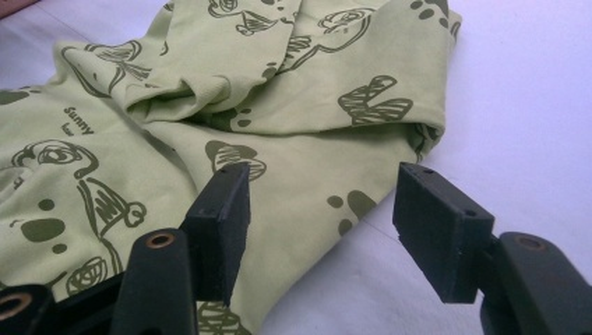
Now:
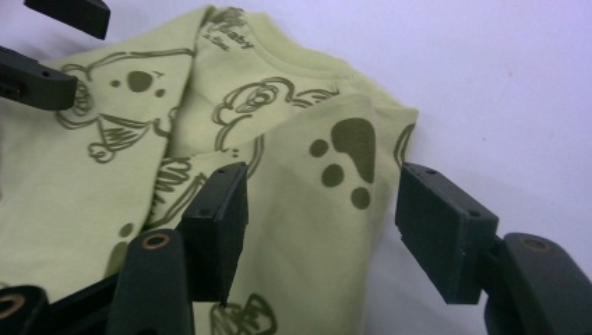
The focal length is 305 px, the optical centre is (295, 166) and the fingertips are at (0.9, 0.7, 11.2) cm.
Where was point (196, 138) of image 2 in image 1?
[309, 32]
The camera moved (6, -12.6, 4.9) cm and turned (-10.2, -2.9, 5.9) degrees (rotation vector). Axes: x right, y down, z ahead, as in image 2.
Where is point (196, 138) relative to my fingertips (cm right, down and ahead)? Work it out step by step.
Match in image 1: (309, 32)
Lens distortion: small
Without the rotation = (309, 32) rotated by (10.2, 2.9, -5.9) degrees = (308, -41)
Shift in y = -41 − 138 = -179 px
Pixels from centre = -41 − 166 = -207 px
Depth = (focal length × move down − pixels from centre × move ahead) / shift = (305 × (-12.6) − (-207) × 4.9) / (-179) = (-3843 − (-1014.3)) / (-179) = -2828.7 / (-179) = 15.8 cm
Right of the camera = (x − centre x) × depth / focal length = (196 − 295) × 15.8 / 305 = -5.1 cm
Down from the camera = (y − centre y) × depth / focal length = (138 − 166) × 15.8 / 305 = -1.5 cm
Offset = (right, down, depth) − fingertips = (-5.1, -1.5, 15.8) − (0.9, 0.7, 11.2) = (-6.0, -2.2, 4.6) cm
Would closing now pinch that exact spot? no
